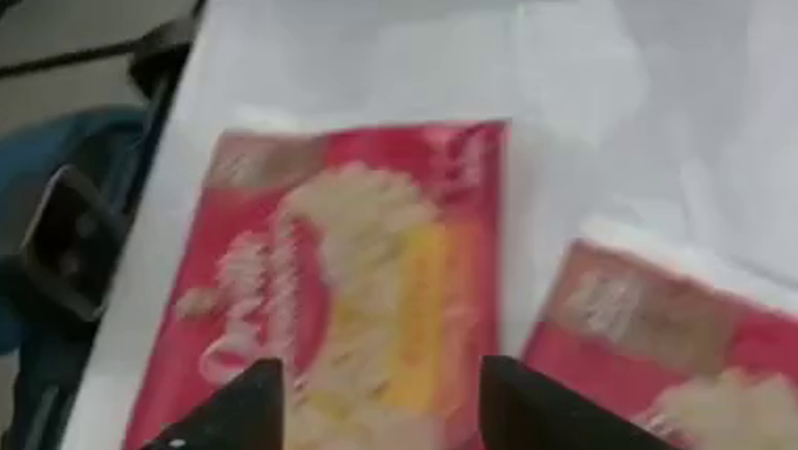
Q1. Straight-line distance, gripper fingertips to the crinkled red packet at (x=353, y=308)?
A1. Distance from the fingertips to the crinkled red packet at (x=353, y=308): 9.1 cm.

